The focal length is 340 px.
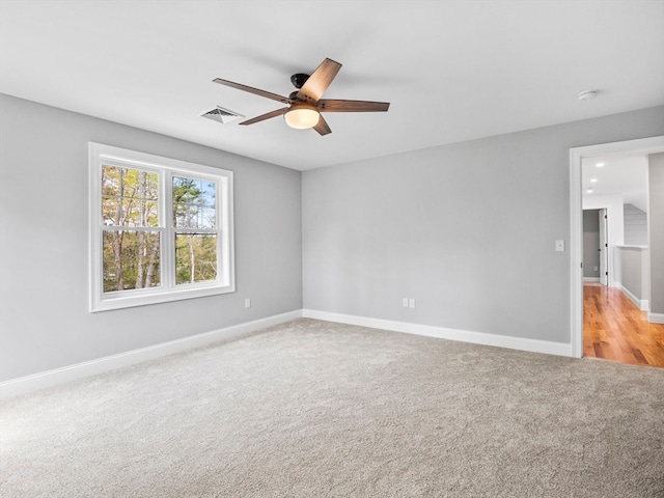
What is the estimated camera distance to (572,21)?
1.94 m

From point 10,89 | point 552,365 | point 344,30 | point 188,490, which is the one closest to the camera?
point 188,490

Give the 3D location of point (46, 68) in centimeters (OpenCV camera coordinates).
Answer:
(-200, -126, 239)

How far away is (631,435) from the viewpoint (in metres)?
2.06

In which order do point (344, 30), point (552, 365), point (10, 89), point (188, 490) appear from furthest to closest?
point (552, 365)
point (10, 89)
point (344, 30)
point (188, 490)

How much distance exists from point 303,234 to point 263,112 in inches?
105

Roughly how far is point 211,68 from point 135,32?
1.66 ft

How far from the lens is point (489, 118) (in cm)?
342

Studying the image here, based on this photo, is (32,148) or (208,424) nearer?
(208,424)

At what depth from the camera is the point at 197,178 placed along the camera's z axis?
4.24 m

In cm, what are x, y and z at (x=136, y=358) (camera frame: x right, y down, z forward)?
(-200, 112, 350)

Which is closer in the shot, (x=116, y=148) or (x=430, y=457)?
(x=430, y=457)

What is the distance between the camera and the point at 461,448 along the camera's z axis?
1.95 m

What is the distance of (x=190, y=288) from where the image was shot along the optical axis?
414 cm

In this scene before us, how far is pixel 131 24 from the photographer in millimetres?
1941

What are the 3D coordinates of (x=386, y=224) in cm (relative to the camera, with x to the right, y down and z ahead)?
(77, -34, 480)

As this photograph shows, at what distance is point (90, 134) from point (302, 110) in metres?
2.29

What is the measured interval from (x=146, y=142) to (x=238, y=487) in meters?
3.39

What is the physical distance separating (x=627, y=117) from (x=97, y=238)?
519 centimetres

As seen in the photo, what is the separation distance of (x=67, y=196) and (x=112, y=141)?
69 cm

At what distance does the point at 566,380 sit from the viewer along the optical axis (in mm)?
2895

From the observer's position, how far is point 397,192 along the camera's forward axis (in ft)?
15.4
